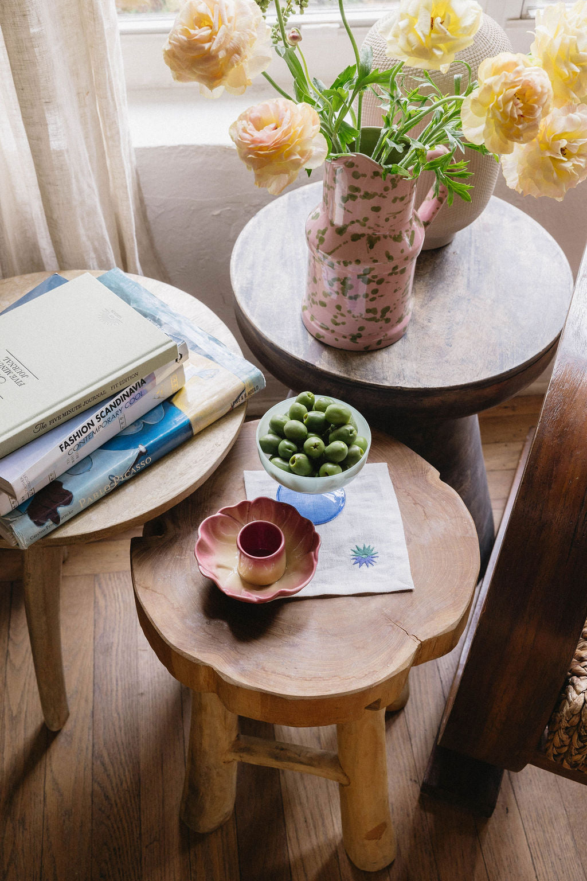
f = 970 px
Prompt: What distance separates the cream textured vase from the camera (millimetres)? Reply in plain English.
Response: The camera sees the cream textured vase at a depth of 1030 mm.

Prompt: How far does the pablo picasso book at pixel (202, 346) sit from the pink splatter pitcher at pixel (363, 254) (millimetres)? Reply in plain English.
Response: A string stretched from the pink splatter pitcher at pixel (363, 254) to the pablo picasso book at pixel (202, 346) would measure 221 mm.

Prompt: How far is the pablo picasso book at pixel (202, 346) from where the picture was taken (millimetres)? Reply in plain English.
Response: As far as I can tell, the pablo picasso book at pixel (202, 346) is 1089 mm from the camera.

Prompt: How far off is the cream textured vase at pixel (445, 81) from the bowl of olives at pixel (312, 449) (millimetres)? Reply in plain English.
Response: Between the bowl of olives at pixel (312, 449) and the cream textured vase at pixel (445, 81), the distance is 428 mm.

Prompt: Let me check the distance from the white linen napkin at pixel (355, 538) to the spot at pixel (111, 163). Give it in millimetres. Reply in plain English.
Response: A string stretched from the white linen napkin at pixel (355, 538) to the spot at pixel (111, 163) would measure 590 mm.

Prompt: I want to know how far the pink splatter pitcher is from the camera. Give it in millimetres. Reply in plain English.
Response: The pink splatter pitcher has a depth from the camera of 980 mm.

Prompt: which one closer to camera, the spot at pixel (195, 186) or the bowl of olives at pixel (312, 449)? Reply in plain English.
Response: Of the two, the spot at pixel (195, 186) and the bowl of olives at pixel (312, 449), the one nearest the camera is the bowl of olives at pixel (312, 449).

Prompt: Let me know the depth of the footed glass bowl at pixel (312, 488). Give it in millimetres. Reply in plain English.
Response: The depth at the footed glass bowl at pixel (312, 488) is 930 mm.

